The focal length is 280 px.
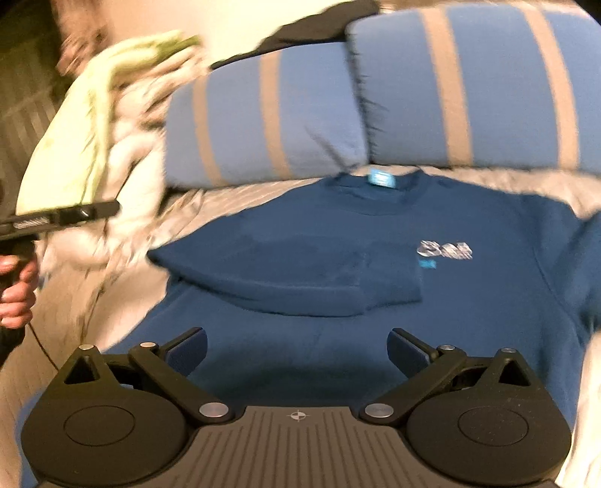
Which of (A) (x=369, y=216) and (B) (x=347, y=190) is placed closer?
(A) (x=369, y=216)

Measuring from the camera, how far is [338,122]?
0.511 m

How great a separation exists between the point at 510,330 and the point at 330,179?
0.411 meters

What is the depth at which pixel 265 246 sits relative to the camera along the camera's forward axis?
1.331 feet

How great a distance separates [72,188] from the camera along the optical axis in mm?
481

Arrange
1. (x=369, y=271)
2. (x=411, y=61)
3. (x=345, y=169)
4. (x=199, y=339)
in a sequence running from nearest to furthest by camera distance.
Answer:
(x=199, y=339) < (x=369, y=271) < (x=411, y=61) < (x=345, y=169)

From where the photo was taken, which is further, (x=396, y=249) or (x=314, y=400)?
(x=396, y=249)

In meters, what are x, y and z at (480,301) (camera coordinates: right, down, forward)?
(0.166, 0.035, 0.219)

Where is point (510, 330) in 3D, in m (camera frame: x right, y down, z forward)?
(0.173, 0.055, 0.179)

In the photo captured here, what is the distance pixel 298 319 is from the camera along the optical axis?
0.280 m

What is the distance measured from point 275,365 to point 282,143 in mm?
486

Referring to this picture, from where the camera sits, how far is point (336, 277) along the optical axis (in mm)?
312

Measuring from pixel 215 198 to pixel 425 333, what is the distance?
25.07 inches

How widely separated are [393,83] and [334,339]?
0.451m

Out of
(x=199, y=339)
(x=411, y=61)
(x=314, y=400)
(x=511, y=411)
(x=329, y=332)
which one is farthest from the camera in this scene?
(x=411, y=61)

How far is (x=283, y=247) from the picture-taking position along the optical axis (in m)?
0.388

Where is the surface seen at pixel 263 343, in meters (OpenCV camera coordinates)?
(-0.033, 0.077, 0.264)

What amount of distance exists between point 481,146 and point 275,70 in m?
0.451

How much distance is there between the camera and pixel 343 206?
43.3 centimetres

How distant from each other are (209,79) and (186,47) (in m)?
0.434

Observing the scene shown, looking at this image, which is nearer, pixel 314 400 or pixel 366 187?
pixel 314 400

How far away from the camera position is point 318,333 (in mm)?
258

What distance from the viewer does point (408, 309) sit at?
0.812 ft
